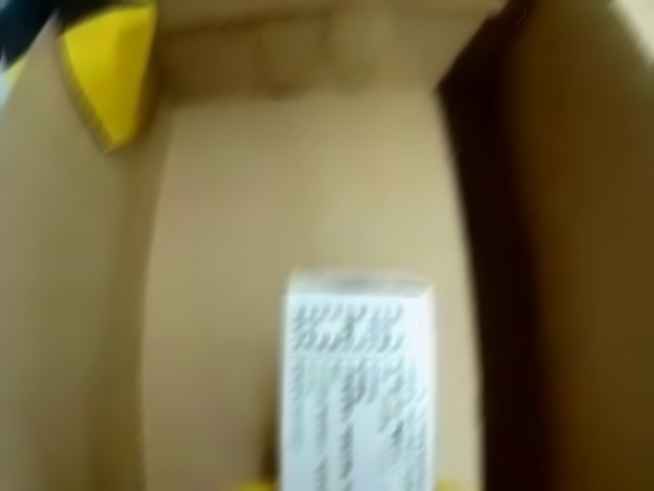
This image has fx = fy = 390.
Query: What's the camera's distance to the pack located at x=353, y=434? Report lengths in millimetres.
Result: ~58 mm
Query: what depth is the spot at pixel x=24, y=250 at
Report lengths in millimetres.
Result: ~80 mm
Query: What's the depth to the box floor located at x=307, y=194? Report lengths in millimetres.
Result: ~151 mm
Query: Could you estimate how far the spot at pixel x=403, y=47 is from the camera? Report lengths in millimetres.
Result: ~142 mm
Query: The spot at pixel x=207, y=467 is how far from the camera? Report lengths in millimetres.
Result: ~115 mm
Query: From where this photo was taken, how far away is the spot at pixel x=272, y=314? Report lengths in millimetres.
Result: ~135 mm
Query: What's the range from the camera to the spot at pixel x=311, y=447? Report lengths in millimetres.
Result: ~58 mm
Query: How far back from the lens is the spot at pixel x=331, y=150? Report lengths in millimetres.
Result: ~158 mm
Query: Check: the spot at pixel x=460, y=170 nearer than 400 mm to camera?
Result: yes
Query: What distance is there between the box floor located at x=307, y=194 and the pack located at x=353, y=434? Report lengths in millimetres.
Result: ~106 mm
